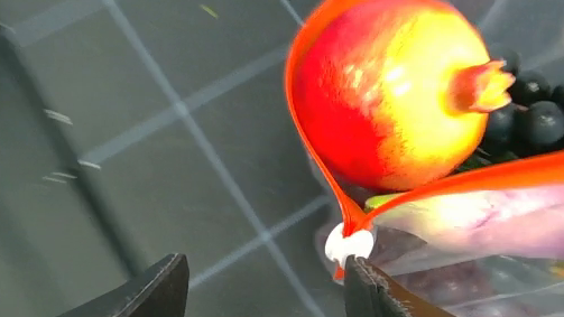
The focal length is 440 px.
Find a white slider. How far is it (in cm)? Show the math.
Location: (358, 244)
Opposite edges: (343, 268), (352, 235)
Size in pixels = sqrt((352 - 343)^2 + (268 - 235)^2) = 34 px
Physical size: about 1.3 cm
Depth = focal length * physical size / size in pixels = 440 * 1.3 / 34 = 16.8 cm
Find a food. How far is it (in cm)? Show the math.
Location: (398, 85)
Opposite edges: (320, 156), (473, 28)
Size in pixels = sqrt((473 - 320)^2 + (156 - 28)^2) = 199 px
Physical size: about 6.7 cm
Depth = focal length * physical size / size in pixels = 440 * 6.7 / 199 = 14.8 cm
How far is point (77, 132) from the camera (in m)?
0.283
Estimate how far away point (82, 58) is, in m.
0.294
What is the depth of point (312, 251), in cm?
28.2
